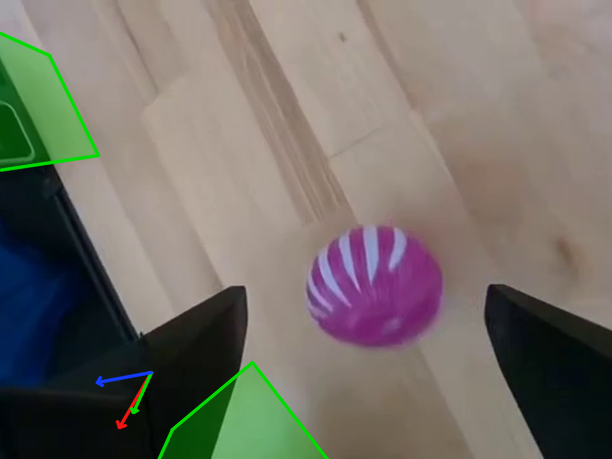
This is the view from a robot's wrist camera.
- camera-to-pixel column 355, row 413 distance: 21.4 cm
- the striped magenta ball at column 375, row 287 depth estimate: 14.2 cm
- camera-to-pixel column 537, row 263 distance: 15.7 cm
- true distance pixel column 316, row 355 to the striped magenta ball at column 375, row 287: 9.0 cm
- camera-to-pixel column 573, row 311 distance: 15.5 cm
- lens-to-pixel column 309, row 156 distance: 19.5 cm
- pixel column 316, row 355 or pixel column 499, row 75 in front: Pixel column 499, row 75
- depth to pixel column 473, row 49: 15.2 cm
